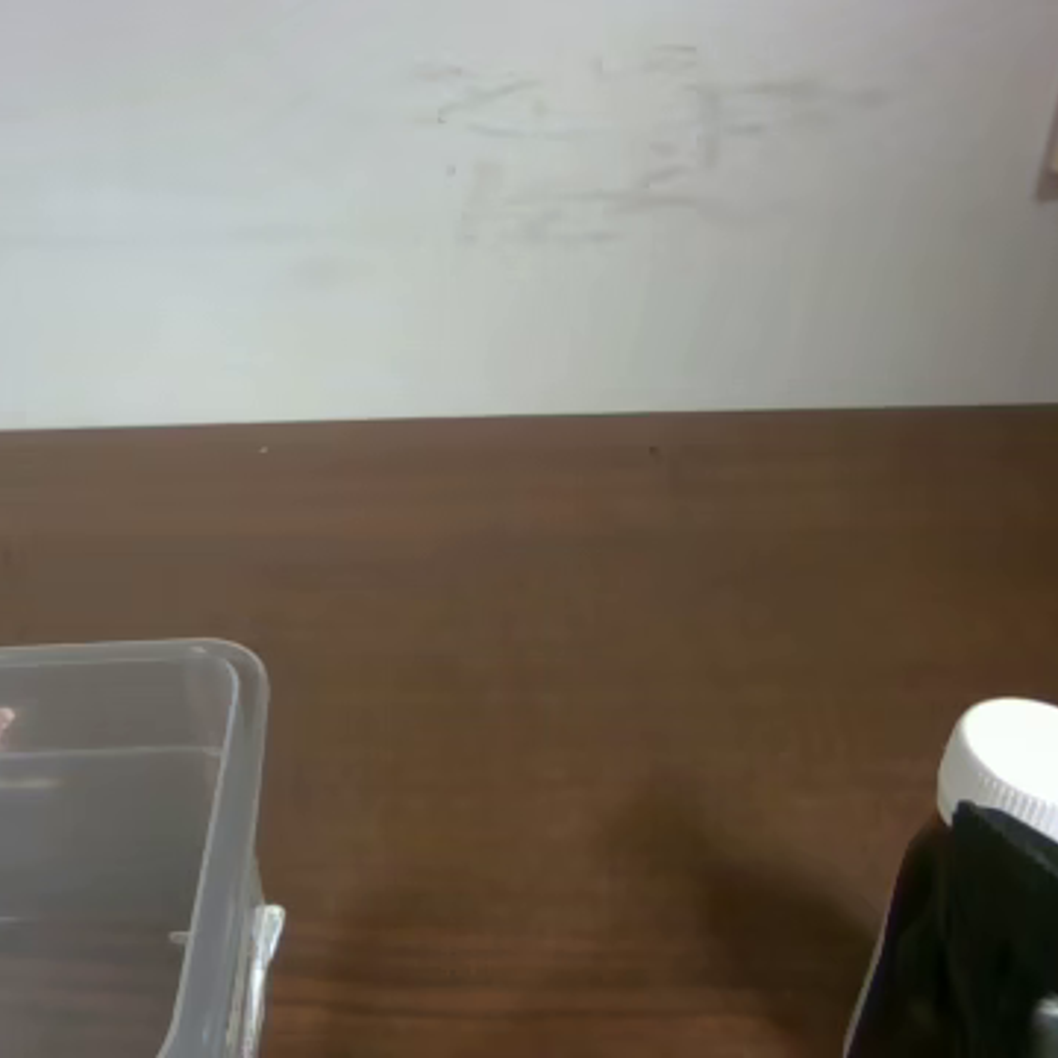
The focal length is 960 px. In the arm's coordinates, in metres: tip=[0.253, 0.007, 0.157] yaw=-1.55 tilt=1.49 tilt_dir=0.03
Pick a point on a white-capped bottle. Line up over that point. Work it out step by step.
White-capped bottle: at (1033, 771)
Going straight down, the gripper lands: below the picture
Error right in the picture ~ 0.117 m
Error up in the picture ~ 0.071 m
Picture right, in the arm's axes = (cos(yaw), sin(yaw)) = (cos(-1.55), sin(-1.55)) = (0.021, -1.000)
Picture up, in the arm's axes = (-sin(yaw), cos(yaw)) = (1.000, 0.021)
Move = error right * picture right + error up * picture up = 0.117 * (0.021, -1.000) + 0.071 * (1.000, 0.021) = (0.073, -0.116) m
New position = tip + move = (0.253, 0.007) + (0.073, -0.116) = (0.326, -0.109) m
Distance to move = sqrt(0.073**2 + (-0.116)**2) = 0.137 m
Lined up to begin with (within 0.02 m)? 0.137 >= 0.02, so no
